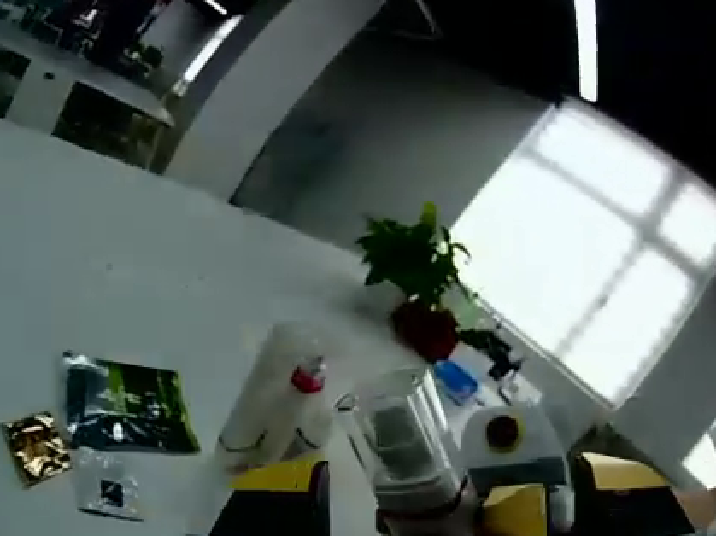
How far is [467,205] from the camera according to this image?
8.034 ft

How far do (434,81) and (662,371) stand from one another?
2841 millimetres

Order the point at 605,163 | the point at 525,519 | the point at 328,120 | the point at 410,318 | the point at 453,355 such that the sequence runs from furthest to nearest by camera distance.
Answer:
the point at 328,120
the point at 605,163
the point at 410,318
the point at 453,355
the point at 525,519

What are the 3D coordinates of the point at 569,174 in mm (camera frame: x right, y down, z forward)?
(1423, -692, 2146)

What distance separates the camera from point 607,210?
6.473ft

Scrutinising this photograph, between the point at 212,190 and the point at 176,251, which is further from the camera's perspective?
the point at 212,190

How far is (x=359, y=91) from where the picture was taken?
3.132m

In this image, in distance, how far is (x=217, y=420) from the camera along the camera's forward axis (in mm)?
381

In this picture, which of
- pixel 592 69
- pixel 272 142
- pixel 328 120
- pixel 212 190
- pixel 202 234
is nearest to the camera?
pixel 202 234

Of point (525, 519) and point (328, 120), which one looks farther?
point (328, 120)

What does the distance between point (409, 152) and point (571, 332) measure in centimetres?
180.3

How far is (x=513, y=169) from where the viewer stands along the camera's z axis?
2353mm

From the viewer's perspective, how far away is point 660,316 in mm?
1671

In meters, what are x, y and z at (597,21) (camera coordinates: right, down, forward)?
(1.228, -1.504, 1.384)

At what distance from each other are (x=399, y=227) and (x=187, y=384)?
2.833 ft

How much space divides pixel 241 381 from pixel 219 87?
2477 mm

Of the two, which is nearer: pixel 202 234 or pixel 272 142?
pixel 202 234

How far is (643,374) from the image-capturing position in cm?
164.9

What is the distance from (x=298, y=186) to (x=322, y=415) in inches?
120.52

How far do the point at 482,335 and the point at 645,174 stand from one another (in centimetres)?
176.5

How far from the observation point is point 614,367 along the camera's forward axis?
1.794 m

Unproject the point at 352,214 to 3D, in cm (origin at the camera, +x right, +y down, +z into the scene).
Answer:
(-4.9, -43.0, 289.7)

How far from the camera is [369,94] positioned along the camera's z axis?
120.59 inches
